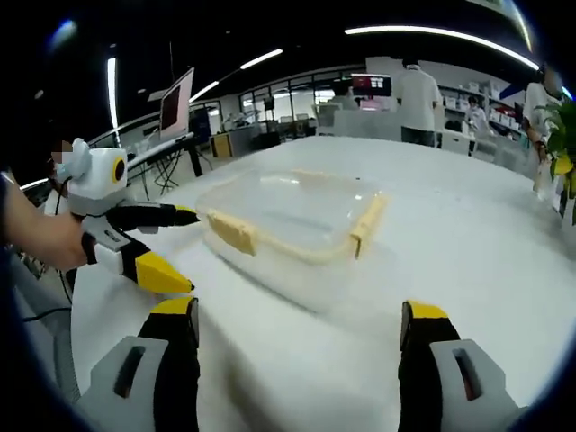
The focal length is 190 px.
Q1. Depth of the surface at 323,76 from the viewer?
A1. ~434.5 cm

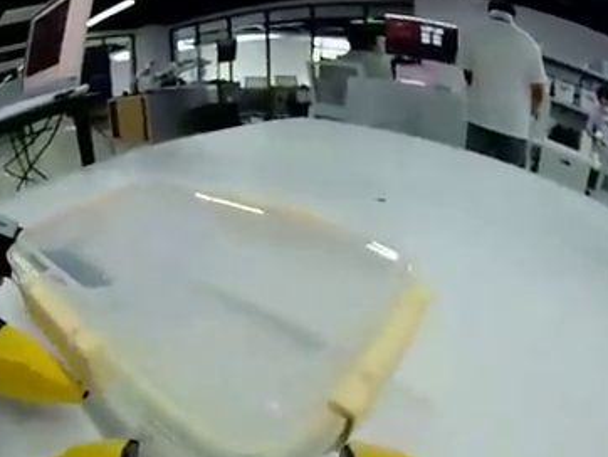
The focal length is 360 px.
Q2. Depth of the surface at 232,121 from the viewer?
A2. ~477.9 cm

